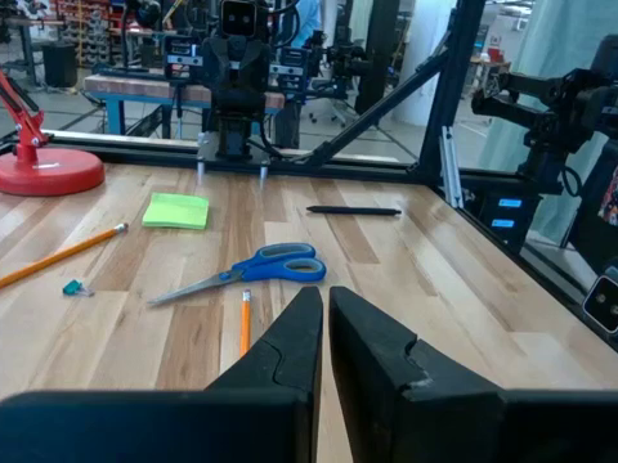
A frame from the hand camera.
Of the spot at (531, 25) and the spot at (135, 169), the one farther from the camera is the spot at (531, 25).
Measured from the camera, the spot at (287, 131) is 28.5 in away.
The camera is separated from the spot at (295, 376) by 2.4 in.
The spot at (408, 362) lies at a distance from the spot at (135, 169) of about 27.6 in.
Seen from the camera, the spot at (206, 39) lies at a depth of 24.3 in.
